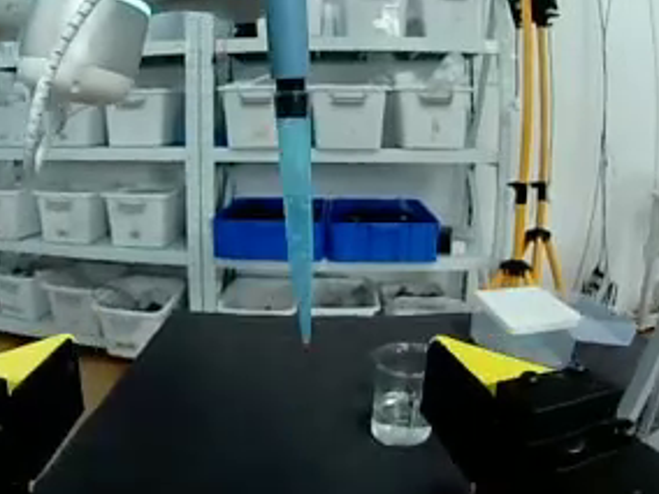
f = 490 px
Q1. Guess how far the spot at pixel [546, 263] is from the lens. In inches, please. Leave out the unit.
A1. 92.9

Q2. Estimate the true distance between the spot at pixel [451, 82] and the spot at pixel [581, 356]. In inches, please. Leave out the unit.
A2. 50.2

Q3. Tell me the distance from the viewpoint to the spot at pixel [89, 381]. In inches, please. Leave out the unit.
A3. 70.0

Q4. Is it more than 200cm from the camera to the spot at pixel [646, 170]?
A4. Yes.

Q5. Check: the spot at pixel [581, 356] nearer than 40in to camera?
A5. Yes.

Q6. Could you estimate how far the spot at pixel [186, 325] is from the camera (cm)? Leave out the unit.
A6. 68.1

